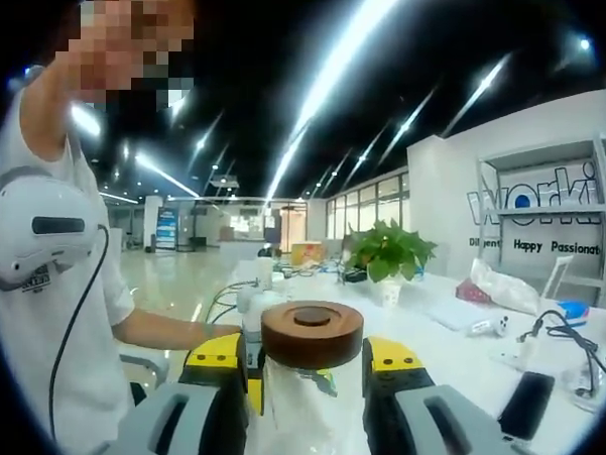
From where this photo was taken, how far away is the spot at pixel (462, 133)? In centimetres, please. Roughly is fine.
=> 232cm
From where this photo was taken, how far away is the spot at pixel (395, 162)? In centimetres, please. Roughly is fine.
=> 425cm
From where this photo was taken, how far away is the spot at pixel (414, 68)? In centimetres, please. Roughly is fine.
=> 176cm
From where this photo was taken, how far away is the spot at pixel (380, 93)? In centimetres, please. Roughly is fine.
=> 238cm
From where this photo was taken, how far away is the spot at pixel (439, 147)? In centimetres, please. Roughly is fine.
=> 275cm
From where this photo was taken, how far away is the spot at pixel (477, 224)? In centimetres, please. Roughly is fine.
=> 216cm
